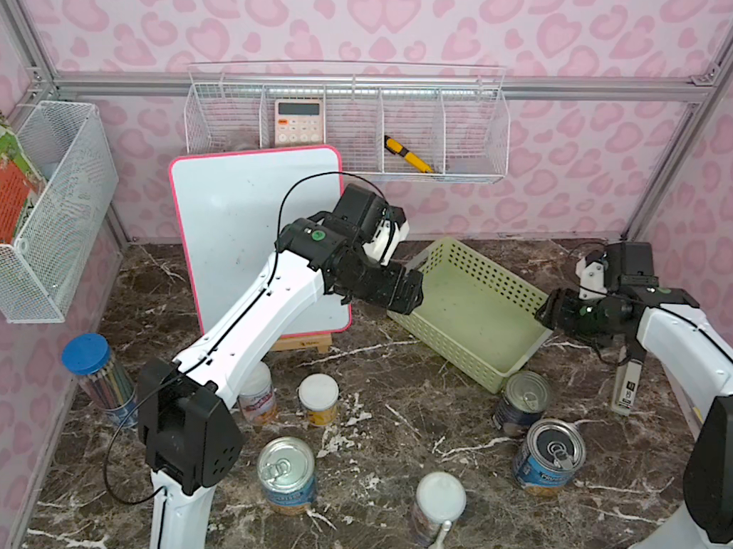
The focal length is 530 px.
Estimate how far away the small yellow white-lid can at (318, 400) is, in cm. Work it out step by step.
Endpoints: (318, 374), (318, 426)
Real span ≈ 9.1 cm
Span in the image = 426 - 374 = 52 px
Distance from the camera = focal length × real span / span in the image = 530 × 9.1 / 52 = 92.8 cm
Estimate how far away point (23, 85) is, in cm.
91.5
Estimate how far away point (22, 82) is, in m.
0.917
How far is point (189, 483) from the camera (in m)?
0.535
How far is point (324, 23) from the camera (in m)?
0.910
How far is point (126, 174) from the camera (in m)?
1.143
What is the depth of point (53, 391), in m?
1.007
